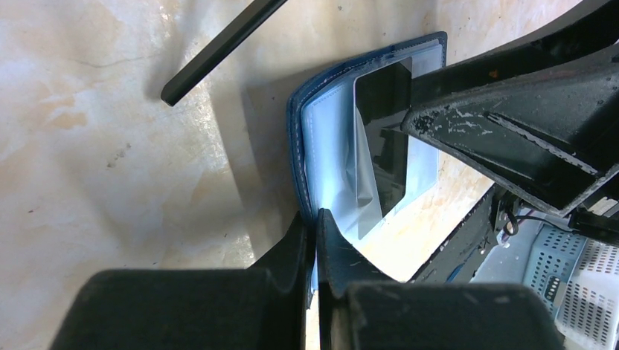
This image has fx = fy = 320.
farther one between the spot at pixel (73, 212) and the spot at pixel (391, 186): spot at pixel (391, 186)
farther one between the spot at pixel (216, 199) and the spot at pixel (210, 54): spot at pixel (216, 199)
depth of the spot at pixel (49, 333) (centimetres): 9.7
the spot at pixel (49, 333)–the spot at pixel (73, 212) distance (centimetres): 3.9
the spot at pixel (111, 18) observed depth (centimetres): 8.6
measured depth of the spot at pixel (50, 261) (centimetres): 9.2
